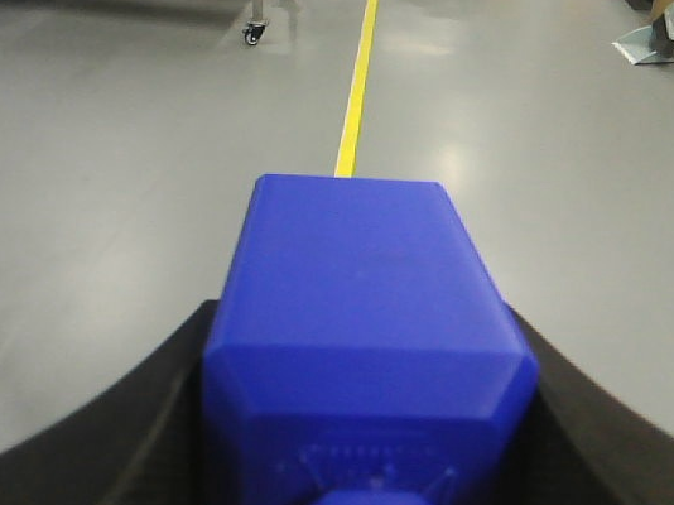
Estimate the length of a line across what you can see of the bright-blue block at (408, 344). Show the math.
True size ~ 4.5 cm
Opposite edges: (207, 344), (525, 344)
Apparent size = 525 - 207 = 318 px
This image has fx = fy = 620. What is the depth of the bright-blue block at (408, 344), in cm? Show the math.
Depth = focal length * true size / apparent size = 620 * 4.5 / 318 = 8.8 cm
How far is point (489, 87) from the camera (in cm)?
261.6
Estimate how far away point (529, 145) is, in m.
2.233
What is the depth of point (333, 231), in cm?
11.9
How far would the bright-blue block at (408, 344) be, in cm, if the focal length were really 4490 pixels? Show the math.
Depth = focal length * true size / apparent size = 4490 * 4.5 / 318 = 63.5 cm
